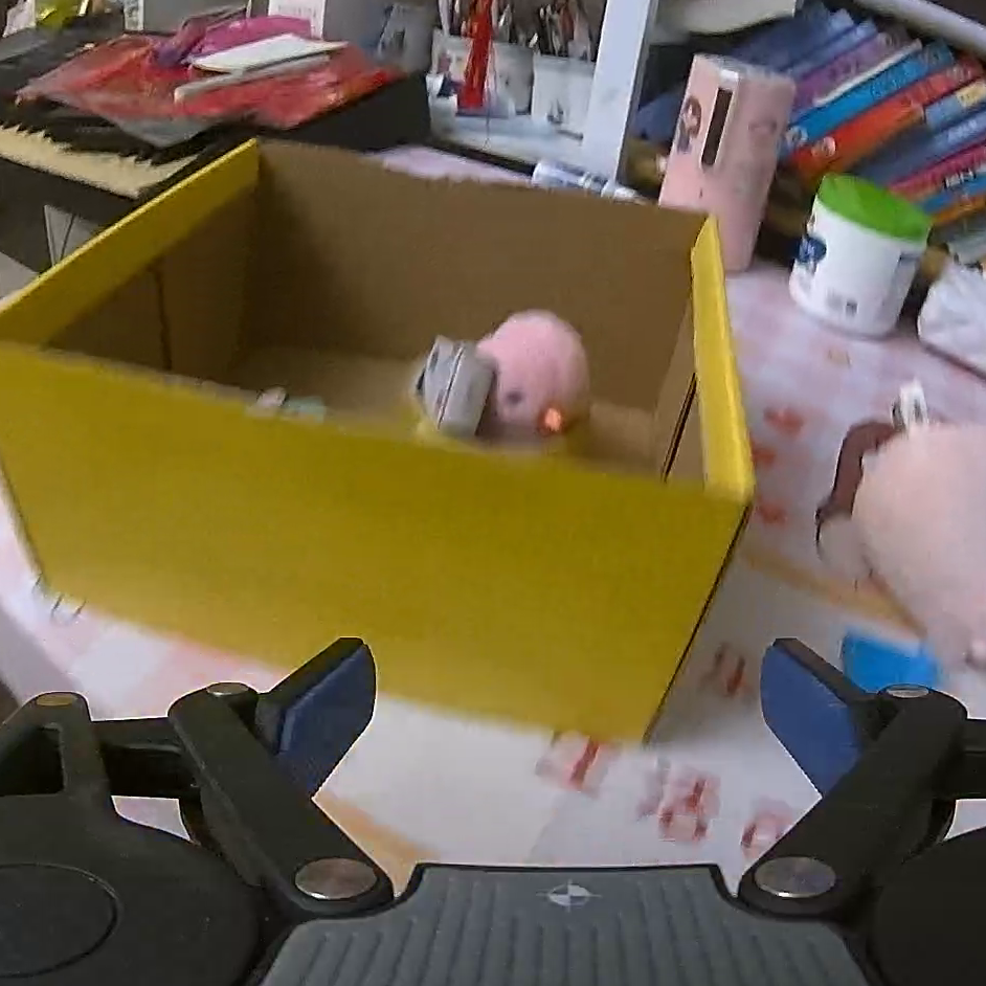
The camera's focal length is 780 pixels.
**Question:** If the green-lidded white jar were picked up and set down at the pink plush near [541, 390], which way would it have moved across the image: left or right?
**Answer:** left

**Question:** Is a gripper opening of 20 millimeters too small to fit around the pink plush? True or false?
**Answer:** true

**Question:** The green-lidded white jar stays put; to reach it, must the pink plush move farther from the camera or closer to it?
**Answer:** farther

